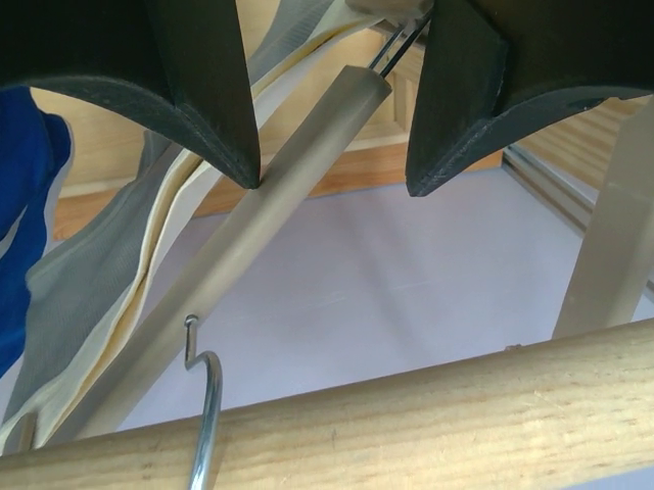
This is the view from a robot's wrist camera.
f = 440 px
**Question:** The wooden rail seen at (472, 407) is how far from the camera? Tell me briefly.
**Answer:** Roughly 80 mm from the viewpoint.

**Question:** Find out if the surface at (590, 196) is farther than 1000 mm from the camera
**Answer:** No

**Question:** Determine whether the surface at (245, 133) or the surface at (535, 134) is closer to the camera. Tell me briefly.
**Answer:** Looks like the surface at (245, 133).

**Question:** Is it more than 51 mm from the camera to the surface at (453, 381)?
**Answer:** Yes

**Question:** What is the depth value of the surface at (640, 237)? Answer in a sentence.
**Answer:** It's roughly 153 mm from the lens.

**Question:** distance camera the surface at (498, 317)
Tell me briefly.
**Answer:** Approximately 449 mm.

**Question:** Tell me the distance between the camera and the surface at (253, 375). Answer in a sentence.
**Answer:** It's about 422 mm away.

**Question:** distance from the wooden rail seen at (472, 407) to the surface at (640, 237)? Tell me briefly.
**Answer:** Roughly 117 mm in a straight line.

